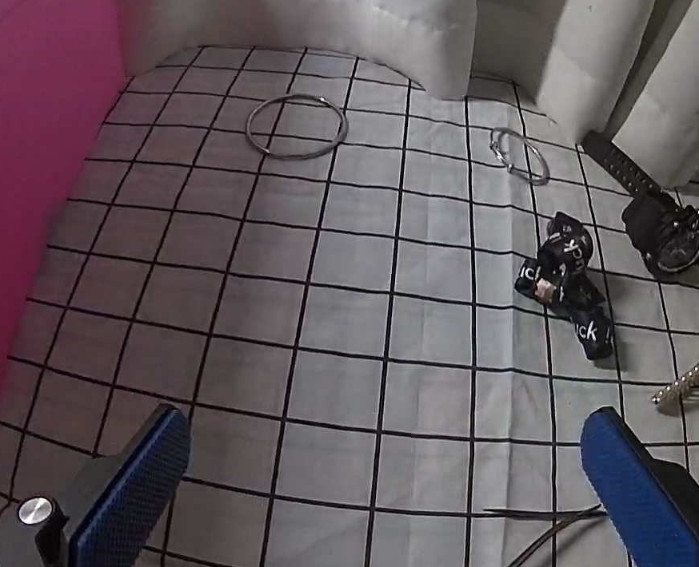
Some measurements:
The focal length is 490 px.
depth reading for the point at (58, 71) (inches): 10
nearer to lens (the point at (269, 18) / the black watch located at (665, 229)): black watch located at (665, 229)
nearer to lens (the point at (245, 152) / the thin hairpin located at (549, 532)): thin hairpin located at (549, 532)
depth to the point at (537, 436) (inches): 9
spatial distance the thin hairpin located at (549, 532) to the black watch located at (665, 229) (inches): 8
